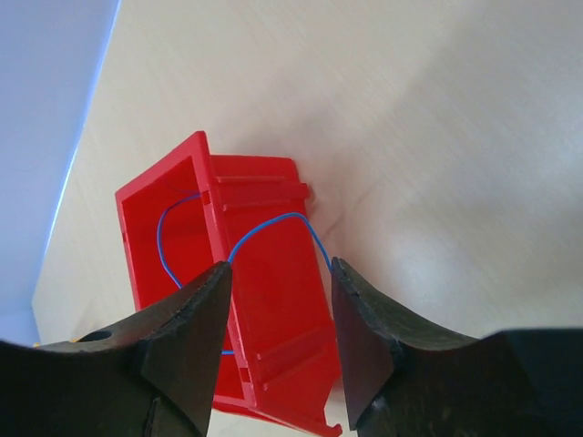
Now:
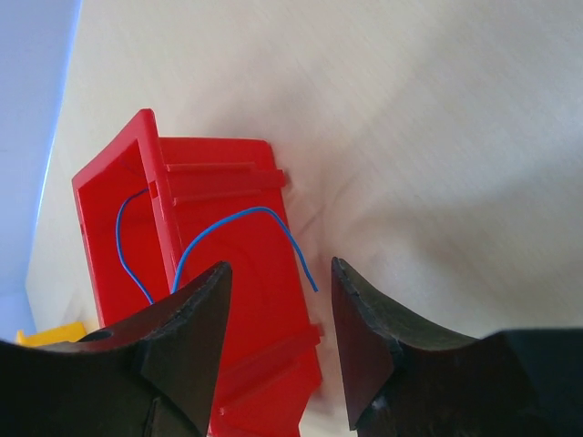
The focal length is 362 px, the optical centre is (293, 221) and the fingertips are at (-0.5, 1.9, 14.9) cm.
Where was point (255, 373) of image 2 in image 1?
[288, 358]
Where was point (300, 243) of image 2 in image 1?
[324, 245]
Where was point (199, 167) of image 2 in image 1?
[242, 180]
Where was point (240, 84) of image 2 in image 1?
[266, 109]
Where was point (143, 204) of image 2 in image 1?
[181, 214]
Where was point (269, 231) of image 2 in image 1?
[296, 236]
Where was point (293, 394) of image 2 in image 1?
[319, 379]
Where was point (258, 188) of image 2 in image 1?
[288, 198]
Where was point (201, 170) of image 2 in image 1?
[243, 182]
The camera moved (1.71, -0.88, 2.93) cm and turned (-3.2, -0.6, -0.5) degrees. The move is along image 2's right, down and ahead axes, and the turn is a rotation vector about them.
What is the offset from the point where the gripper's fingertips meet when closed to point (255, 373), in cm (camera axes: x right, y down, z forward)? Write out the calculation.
Match in image 1: (288, 358)
Lens distortion: small
Without the rotation = (288, 358) rotated by (3.2, 0.6, 0.5) degrees = (291, 335)
Shift in y = 335 - 373 = -38 px
Pixels from centre = 335 - 221 = 114 px
Depth = (focal length × move down - pixels from centre × move ahead) / shift = (362 × (-0.88) - 114 × 2.93) / (-38) = (-318.56 - 334.02) / (-38) = -652.58 / (-38) = 17.2 cm
Right of the camera = (x - centre x) × depth / focal length = (255 - 293) × 17.2 / 362 = -1.8 cm
Down from the camera = (y - centre y) × depth / focal length = (373 - 221) × 17.2 / 362 = 7.2 cm
From the fingertips = (right, down, depth) - fingertips = (-1.8, 7.2, 17.2) - (-0.5, 1.9, 14.9) = (-1.3, 5.3, 2.3) cm
Between the fingers? no
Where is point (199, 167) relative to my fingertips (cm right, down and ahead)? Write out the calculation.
Match in image 1: (242, 180)
Lens distortion: small
Without the rotation = (242, 180) rotated by (3.2, 0.6, 0.5) degrees = (246, 159)
Shift in x = 246 - 199 = 47 px
Pixels from centre = 246 - 293 = -47 px
Depth = (focal length × move right - pixels from centre × move ahead) / shift = (362 × 1.71 - (-47) × 2.93) / 47 = (619.02 - (-137.71)) / 47 = 756.73 / 47 = 16.1 cm
Right of the camera = (x - centre x) × depth / focal length = (199 - 293) × 16.1 / 362 = -4.2 cm
Down from the camera = (y - centre y) × depth / focal length = (167 - 221) × 16.1 / 362 = -2.4 cm
From the fingertips = (right, down, depth) - fingertips = (-4.2, -2.4, 16.1) - (-0.5, 1.9, 14.9) = (-3.7, -4.3, 1.2) cm
Between the fingers? no
